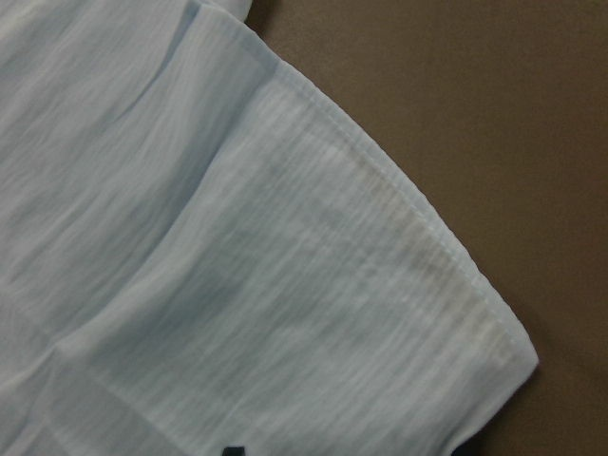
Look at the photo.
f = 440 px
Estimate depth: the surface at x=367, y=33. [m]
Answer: 0.194 m
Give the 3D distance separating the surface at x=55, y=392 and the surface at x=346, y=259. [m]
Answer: 0.132 m
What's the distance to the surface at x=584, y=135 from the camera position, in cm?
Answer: 16.1 cm
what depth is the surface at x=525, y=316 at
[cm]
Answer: 15.0 cm
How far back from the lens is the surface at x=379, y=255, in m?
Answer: 0.167 m
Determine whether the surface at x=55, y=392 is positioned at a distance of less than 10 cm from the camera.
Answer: nope
